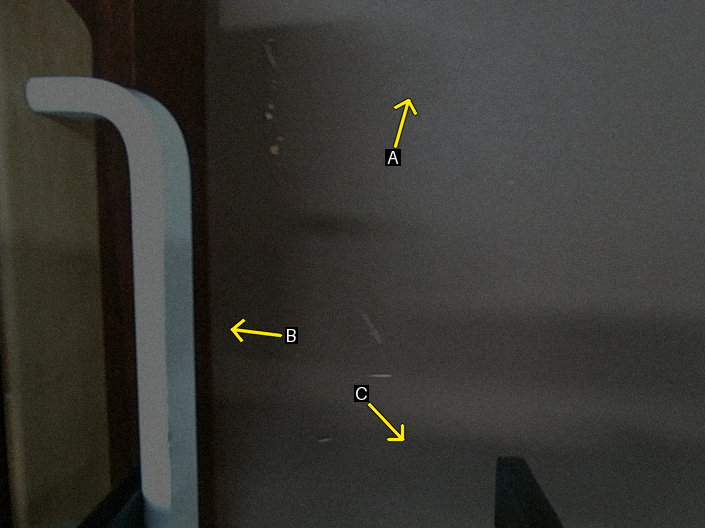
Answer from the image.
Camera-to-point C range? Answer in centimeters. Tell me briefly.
27 centimeters.
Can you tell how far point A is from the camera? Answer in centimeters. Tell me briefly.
Maybe 25 centimeters.
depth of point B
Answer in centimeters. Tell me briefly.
About 29 centimeters from the camera.
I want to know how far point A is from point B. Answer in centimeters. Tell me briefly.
It comes to 15 centimeters.
